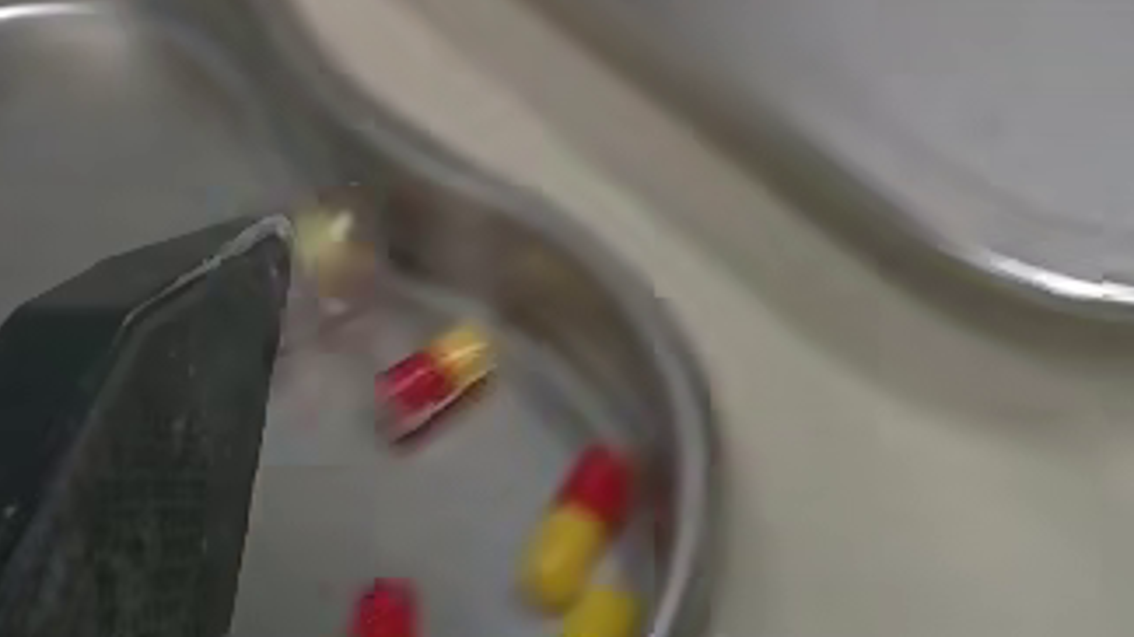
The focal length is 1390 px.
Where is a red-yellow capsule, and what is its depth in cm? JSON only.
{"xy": [589, 512], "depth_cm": 15.7}
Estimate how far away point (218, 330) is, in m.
0.085
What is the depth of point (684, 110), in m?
0.209
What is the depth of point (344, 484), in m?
0.159
